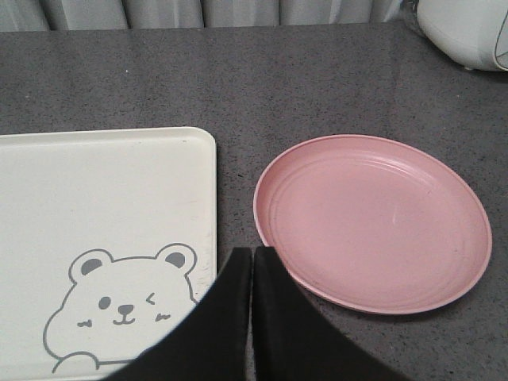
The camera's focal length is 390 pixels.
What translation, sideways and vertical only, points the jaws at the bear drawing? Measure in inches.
4.0 inches to the left and 5.1 inches down.

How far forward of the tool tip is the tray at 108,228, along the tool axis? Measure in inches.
Something like 8.6 inches.

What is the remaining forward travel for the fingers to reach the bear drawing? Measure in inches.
6.0 inches along the approach axis.

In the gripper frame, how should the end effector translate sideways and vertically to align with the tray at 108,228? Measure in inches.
The gripper should go 5.1 inches to the left and 4.0 inches down.

